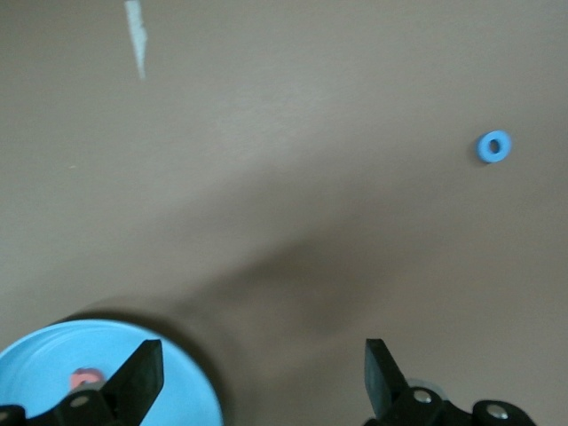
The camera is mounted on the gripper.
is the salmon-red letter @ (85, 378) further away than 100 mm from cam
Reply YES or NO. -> YES.
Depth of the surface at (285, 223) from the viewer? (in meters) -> 0.279
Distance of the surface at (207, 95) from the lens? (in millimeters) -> 259
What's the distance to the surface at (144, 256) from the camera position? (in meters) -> 0.277
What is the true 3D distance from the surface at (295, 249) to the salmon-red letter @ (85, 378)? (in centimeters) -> 20.4
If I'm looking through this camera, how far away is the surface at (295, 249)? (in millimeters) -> 283
